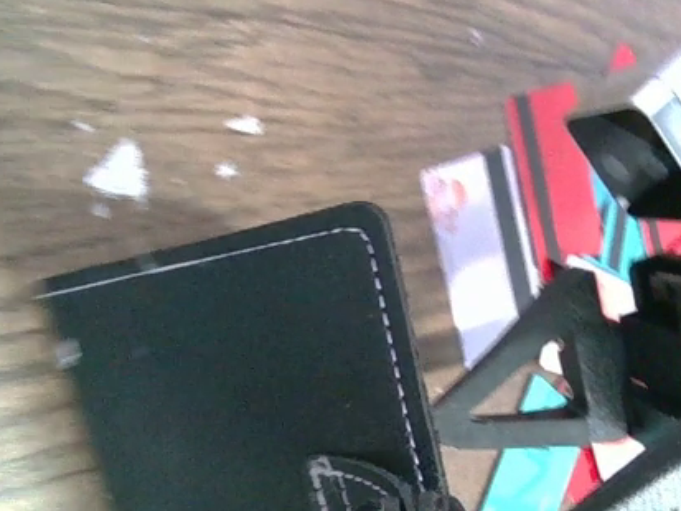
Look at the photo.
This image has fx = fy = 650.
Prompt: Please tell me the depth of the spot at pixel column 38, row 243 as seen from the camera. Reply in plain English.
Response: 0.172m from the camera.

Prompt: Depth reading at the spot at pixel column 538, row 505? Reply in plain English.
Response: About 0.289m from the camera.

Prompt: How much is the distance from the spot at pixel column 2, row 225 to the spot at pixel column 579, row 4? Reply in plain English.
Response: Roughly 0.274m.

